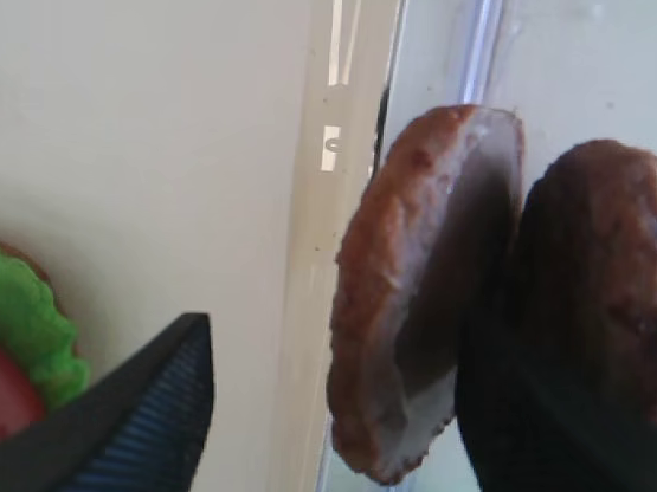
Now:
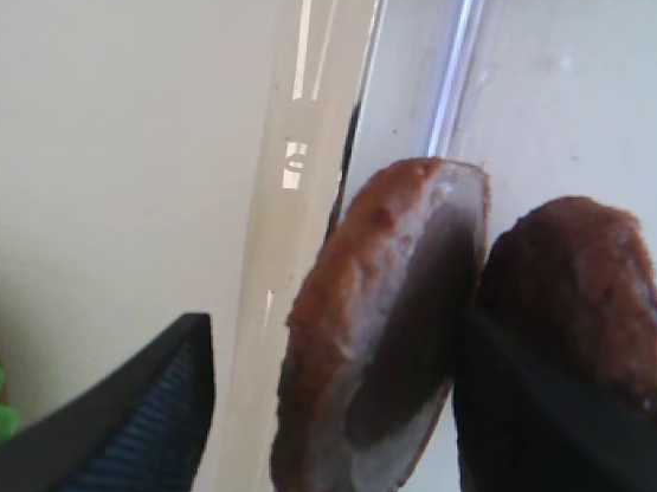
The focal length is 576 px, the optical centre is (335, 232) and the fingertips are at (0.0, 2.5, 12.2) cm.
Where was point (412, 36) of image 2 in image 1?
out of view
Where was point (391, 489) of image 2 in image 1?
[438, 425]
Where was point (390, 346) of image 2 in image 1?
[433, 280]
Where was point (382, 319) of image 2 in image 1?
[425, 254]
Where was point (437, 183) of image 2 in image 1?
[472, 126]
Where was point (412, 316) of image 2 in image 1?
[453, 254]
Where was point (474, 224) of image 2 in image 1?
[509, 171]
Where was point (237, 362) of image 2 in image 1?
[287, 317]
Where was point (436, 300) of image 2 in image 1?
[476, 242]
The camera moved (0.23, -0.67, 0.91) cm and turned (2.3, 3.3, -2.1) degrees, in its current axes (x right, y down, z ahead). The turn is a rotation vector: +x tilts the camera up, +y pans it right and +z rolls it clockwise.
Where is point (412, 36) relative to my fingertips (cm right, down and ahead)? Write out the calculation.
Same point in image 1: out of view, so can't triangulate
Estimated depth ≈ 17.0 cm
Right of the camera = (x - centre x) × depth / focal length = (412 - 335) × 17.0 / 576 = 2.3 cm
Down from the camera = (y - centre y) × depth / focal length = (36 - 232) × 17.0 / 576 = -5.8 cm
Offset = (right, down, depth) - fingertips = (2.3, -5.8, 17.0) - (0.0, 2.5, 12.2) = (2.3, -8.3, 4.8) cm
If I closed now, would that point be between the fingertips? no
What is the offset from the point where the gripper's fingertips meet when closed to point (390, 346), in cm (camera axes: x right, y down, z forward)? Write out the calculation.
Same point in image 1: (433, 280)
Lens distortion: small
Corrected for the turn = (433, 280) rotated by (-2.3, -3.3, 2.1) degrees = (397, 306)
Disparity in y = 306 - 346 = -40 px
Pixels from centre = 306 - 232 = 74 px
Depth = (focal length × move down - pixels from centre × move ahead) / disparity = (576 × (-0.67) - 74 × 0.91) / (-40) = (-385.92 - 67.34) / (-40) = -453.26 / (-40) = 11.3 cm
Right of the camera = (x - centre x) × depth / focal length = (390 - 335) × 11.3 / 576 = 1.1 cm
Down from the camera = (y - centre y) × depth / focal length = (346 - 232) × 11.3 / 576 = 2.2 cm
Offset = (right, down, depth) - fingertips = (1.1, 2.2, 11.3) - (0.0, 2.5, 12.2) = (1.1, -0.3, -0.9) cm
If I closed now, would that point be between the fingertips? yes
